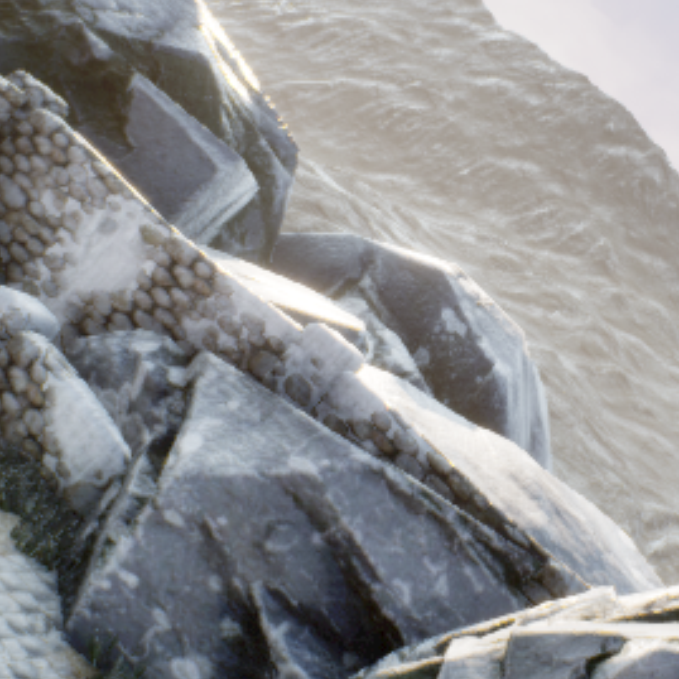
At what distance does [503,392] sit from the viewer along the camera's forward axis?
18.5 m

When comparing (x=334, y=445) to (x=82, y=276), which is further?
(x=82, y=276)

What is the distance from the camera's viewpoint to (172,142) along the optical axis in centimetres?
1507

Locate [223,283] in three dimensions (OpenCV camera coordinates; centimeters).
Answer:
(-138, -79, 1104)

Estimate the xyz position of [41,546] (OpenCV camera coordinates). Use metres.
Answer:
(-2.65, 1.84, 8.89)

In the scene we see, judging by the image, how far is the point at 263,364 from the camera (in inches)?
416

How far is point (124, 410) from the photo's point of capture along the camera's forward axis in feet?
34.0

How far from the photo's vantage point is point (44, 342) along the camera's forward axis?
11.1 metres

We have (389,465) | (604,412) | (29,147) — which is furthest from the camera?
(604,412)

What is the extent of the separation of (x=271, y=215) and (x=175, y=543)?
42.6 ft

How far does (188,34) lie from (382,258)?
7141mm

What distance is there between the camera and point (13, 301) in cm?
1104

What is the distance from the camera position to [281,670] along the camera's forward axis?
8.09m

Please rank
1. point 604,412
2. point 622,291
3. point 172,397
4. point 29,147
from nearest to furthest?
1. point 172,397
2. point 29,147
3. point 604,412
4. point 622,291

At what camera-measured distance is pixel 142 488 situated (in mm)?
9170

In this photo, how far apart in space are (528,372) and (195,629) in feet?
50.8

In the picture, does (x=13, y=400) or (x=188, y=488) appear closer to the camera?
(x=188, y=488)

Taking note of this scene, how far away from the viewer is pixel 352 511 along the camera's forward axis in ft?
28.4

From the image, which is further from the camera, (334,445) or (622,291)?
(622,291)

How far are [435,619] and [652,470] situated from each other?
40334 millimetres

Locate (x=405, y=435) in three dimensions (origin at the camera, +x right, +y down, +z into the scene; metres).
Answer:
(0.85, 1.07, 9.77)

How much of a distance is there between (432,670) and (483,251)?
62.8 metres

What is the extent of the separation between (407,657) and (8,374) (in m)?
6.08
